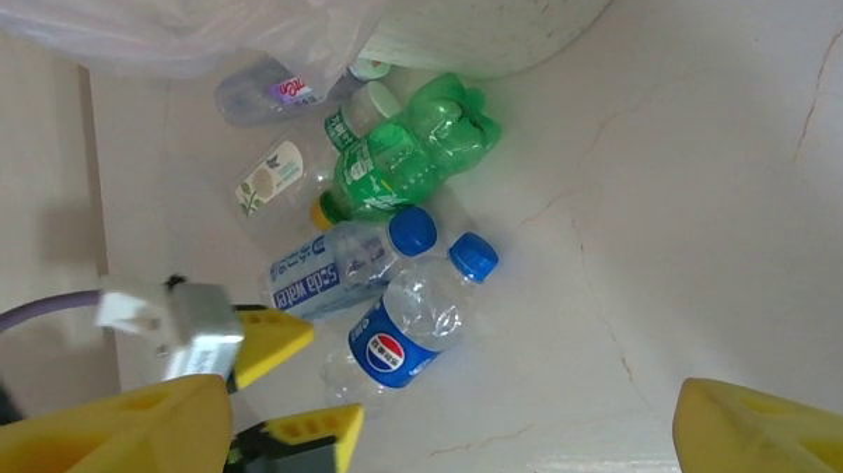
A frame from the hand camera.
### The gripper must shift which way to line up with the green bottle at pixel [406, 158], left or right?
left

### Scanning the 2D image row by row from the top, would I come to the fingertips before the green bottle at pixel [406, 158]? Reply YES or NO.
NO

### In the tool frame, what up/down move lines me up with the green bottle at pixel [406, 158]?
down: 5.8 cm

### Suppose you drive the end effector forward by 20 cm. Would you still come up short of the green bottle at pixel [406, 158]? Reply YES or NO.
YES

